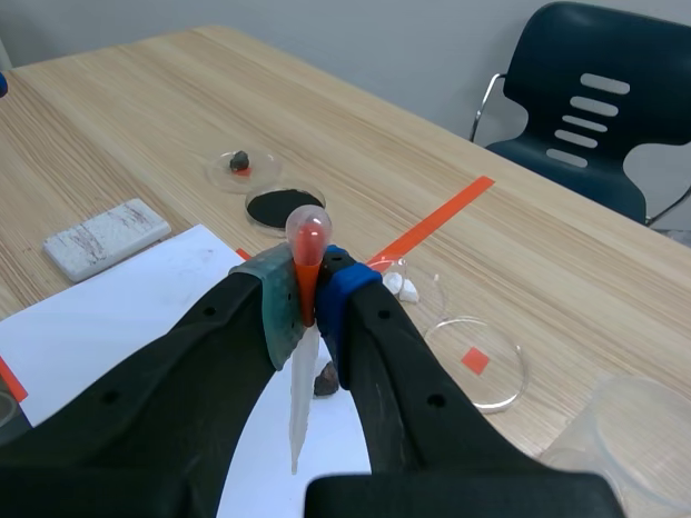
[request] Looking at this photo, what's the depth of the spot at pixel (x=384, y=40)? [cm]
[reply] Around 117.2 cm
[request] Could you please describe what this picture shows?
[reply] A gripper holds a plastic dropper above a wooden table with white paper, small clear dishes, rock-like pieces and a pale streaked block, with a chair in the background.
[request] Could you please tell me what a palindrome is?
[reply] A palindrome is a word or phrase that reads the same forwards and backwards, such as "level".
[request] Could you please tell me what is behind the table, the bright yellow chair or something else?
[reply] A chair, but it's dark, not yellow.
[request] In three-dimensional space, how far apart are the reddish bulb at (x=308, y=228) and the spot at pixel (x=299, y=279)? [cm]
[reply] Around 1.6 cm
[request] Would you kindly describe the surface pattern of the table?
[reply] Light wood grain with fine streaks.
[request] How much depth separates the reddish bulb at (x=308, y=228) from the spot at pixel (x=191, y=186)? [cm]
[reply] Around 40.9 cm
